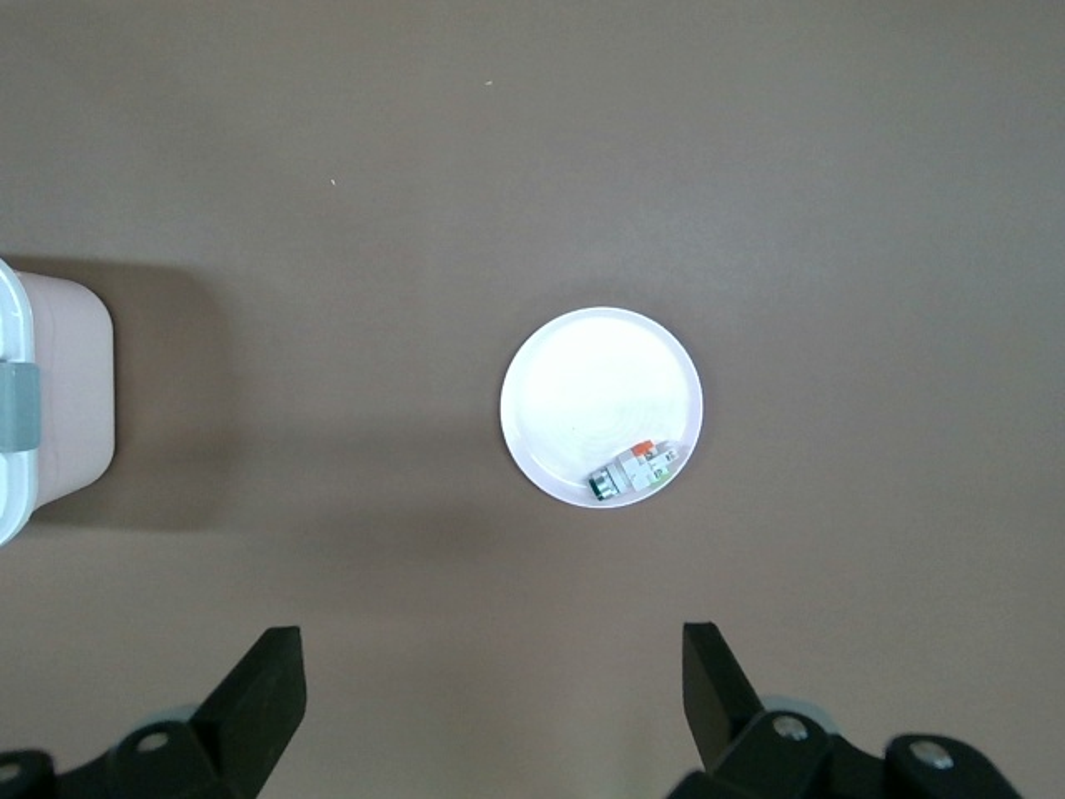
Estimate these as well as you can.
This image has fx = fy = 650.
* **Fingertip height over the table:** 44.5 cm
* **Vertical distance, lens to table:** 60.2 cm
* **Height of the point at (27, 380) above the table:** 14.8 cm
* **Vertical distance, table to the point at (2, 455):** 15.8 cm
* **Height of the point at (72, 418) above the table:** 8.2 cm
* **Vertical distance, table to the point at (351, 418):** 0.0 cm
